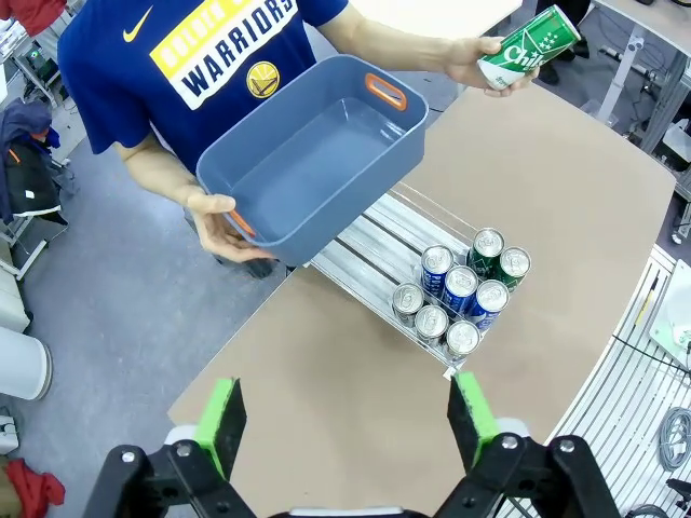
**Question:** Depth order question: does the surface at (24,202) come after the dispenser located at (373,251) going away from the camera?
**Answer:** yes

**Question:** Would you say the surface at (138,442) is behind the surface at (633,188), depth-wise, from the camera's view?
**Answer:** yes

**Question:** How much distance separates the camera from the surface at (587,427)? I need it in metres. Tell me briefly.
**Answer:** Approximately 0.686m.

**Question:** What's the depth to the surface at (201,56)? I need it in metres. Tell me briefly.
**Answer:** 0.506m, roughly.

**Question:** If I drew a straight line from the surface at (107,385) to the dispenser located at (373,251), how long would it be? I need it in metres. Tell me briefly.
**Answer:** Close to 1.728m.

